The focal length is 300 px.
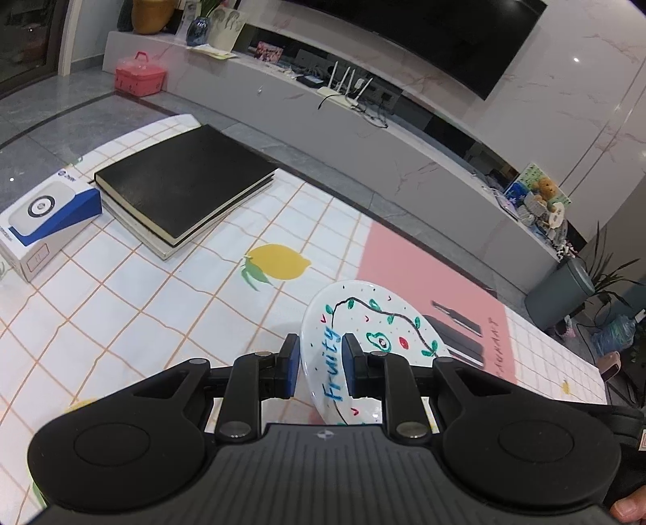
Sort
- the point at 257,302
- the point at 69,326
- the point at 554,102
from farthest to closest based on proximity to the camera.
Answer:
1. the point at 554,102
2. the point at 257,302
3. the point at 69,326

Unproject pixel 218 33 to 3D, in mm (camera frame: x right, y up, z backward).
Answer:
(-596, 1341, -1231)

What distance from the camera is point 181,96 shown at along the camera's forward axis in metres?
1.36

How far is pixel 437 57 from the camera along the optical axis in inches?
42.10

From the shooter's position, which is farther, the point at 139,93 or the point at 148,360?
the point at 139,93

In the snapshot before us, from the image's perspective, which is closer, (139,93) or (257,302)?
(257,302)

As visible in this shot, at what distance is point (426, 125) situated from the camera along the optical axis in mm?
1393

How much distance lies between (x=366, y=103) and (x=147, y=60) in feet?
4.14

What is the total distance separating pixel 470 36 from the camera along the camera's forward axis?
36.95 inches

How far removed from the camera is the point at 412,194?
55.40 inches

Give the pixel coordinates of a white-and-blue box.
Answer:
(45,214)

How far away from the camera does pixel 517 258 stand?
1.42 m

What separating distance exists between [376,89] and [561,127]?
1.05 metres

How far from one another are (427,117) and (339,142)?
51.2 centimetres

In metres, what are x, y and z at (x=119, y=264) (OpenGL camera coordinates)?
(-0.194, 0.006, -0.240)

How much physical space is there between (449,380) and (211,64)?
169.2 cm

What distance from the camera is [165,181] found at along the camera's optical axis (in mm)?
298

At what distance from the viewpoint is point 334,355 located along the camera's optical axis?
168mm
